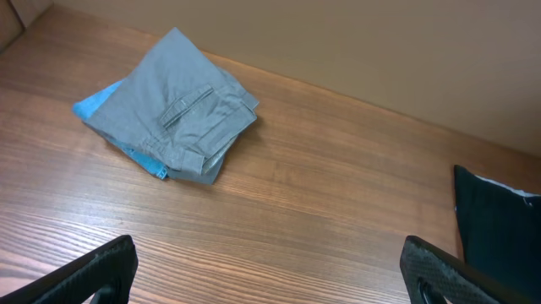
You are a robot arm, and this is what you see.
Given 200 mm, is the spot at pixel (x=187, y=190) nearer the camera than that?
no
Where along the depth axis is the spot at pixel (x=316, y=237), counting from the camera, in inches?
22.0 in
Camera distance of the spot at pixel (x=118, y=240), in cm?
8.7 cm
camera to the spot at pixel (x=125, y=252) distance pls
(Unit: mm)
88 mm
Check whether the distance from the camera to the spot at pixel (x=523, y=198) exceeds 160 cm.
no
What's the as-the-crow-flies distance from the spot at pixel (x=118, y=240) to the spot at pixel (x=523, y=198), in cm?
101.0 cm
